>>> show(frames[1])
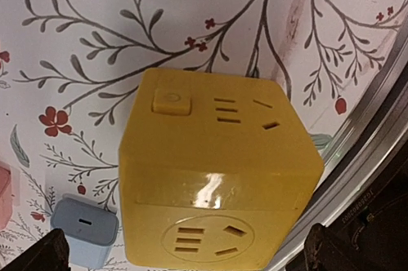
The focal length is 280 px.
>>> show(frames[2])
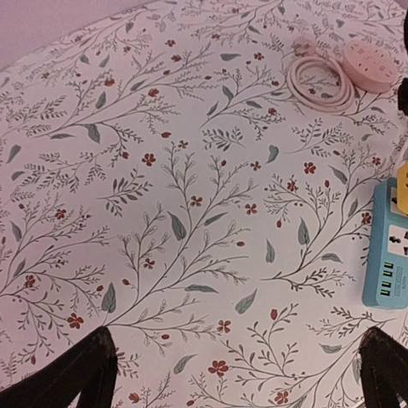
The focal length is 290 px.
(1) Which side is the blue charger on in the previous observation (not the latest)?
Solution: left
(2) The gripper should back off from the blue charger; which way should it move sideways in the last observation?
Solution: left
